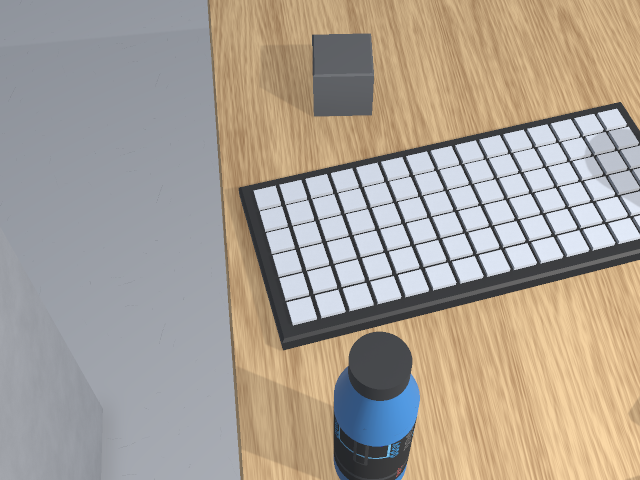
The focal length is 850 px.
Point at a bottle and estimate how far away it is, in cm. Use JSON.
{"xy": [375, 409], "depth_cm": 40.6}
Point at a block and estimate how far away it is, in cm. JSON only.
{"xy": [342, 74], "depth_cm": 62.5}
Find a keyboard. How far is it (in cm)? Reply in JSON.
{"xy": [446, 223], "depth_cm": 58.3}
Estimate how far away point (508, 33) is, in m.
0.713
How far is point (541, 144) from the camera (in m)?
0.623
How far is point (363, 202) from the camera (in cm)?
59.4
